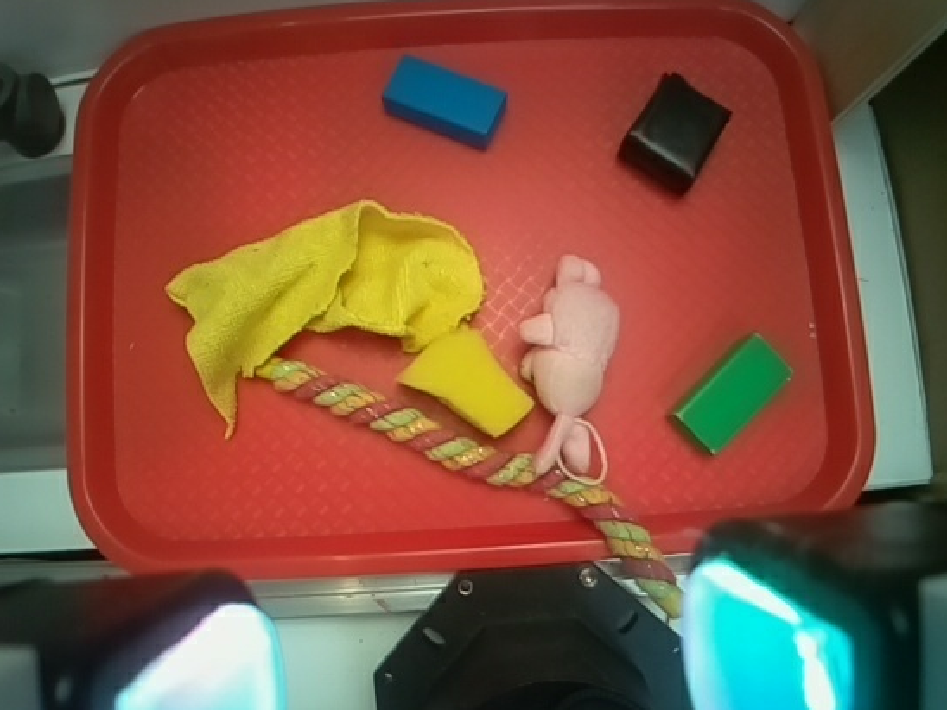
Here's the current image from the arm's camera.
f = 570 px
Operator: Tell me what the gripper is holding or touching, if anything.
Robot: The gripper doesn't appear to be holding anything.
Operator: Width of the blue block at (x=444, y=99) greater than 0.6 inches? Answer yes or no.
Robot: yes
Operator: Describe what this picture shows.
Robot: A red tray seen from above holds several colored blocks, a yellow cloth, a pink stuffed toy and a twisted multicolored rope-like item, with parts of a gripper at the bottom edge.
Operator: From where this photo was taken, how far away is the blue block at (x=444, y=99)?
Robot: roughly 11.5 inches
Operator: Could you tell me how long the blue block at (x=444, y=99) is in the real world?
Robot: roughly 2.4 inches
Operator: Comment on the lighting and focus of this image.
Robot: The tray is evenly lit and fairly sharp, while the gripper parts in the bottom corners are blurry with bright glare.
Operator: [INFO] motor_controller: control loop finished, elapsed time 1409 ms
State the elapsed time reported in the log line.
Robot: 1409 ms
